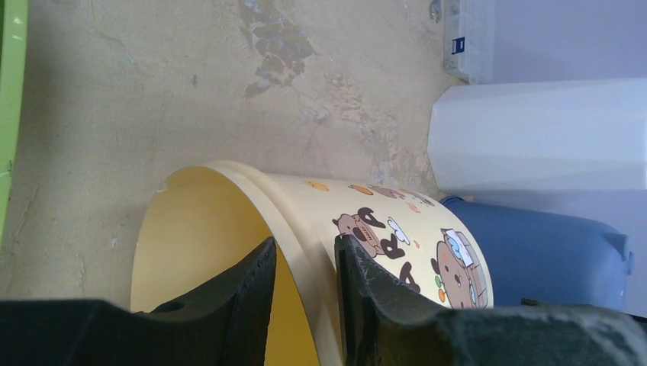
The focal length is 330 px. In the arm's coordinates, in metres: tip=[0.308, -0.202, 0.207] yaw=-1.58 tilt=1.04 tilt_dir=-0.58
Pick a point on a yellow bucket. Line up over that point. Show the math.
Yellow bucket: at (206, 229)
Spot straight below the gripper: (309, 241)
Error right in the picture ≈ 0.006 m (measured in the arm's xy plane; from this camera angle, the point appears left of the landing spot)
Error up in the picture ≈ -0.009 m (measured in the arm's xy plane; from this camera angle, the point appears above the landing spot)
Picture right, in the arm's axes = (cos(yaw), sin(yaw)) = (cos(-1.58), sin(-1.58)) = (-0.009, -1.000)
Picture up, in the arm's axes = (-sin(yaw), cos(yaw)) = (1.000, -0.009)
Move = error right × picture right + error up × picture up = 0.006 × (-0.009, -1.000) + (-0.009) × (1.000, -0.009) = (-0.009, -0.006) m
New position = tip + move = (0.308, -0.202) + (-0.009, -0.006) = (0.299, -0.208) m
Distance to move = √((-0.009)² + (-0.006)²) = 0.011 m
Lined up before moving (within 0.02 m)? 0.011 < 0.02, so yes
